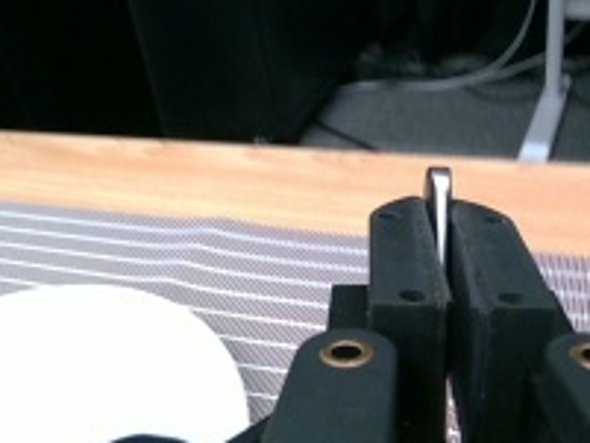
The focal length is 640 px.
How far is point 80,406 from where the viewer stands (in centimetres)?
25.7

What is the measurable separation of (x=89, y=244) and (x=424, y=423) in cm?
30.7

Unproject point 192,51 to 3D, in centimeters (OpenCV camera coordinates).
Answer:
(-22.3, -38.0, 145.5)

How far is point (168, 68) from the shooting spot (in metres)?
1.461

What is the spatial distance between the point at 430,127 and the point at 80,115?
2.842ft

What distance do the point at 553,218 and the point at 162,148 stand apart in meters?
0.260

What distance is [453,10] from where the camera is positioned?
6.111 ft

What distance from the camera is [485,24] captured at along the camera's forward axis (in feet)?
6.026

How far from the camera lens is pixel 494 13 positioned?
5.918 feet

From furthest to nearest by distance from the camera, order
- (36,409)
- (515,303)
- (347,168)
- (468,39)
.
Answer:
(468,39) → (347,168) → (36,409) → (515,303)

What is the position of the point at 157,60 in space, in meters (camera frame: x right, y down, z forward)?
(-0.296, -0.354, 1.440)

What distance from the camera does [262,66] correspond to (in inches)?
59.67

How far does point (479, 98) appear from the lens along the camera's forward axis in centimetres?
175.0

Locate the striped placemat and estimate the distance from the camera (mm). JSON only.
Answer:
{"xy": [245, 256], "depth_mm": 321}

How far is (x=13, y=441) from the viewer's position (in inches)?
9.87

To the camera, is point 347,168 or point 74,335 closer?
point 74,335

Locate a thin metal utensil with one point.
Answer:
(435, 183)

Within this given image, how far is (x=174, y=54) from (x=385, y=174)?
1181 mm

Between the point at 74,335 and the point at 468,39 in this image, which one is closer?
the point at 74,335
